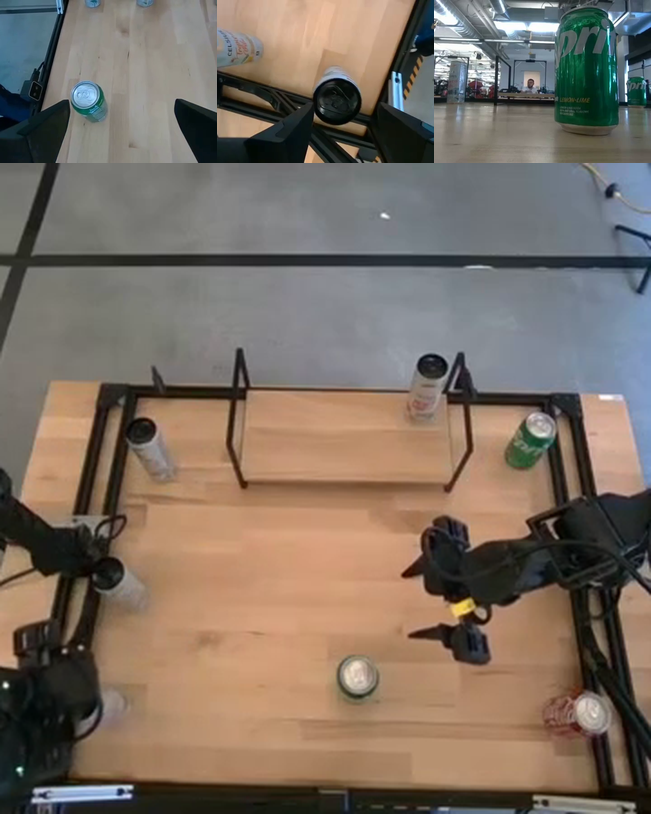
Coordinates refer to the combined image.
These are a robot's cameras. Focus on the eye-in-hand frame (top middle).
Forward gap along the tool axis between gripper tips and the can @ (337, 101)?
42 millimetres
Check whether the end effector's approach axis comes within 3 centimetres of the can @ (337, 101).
Yes
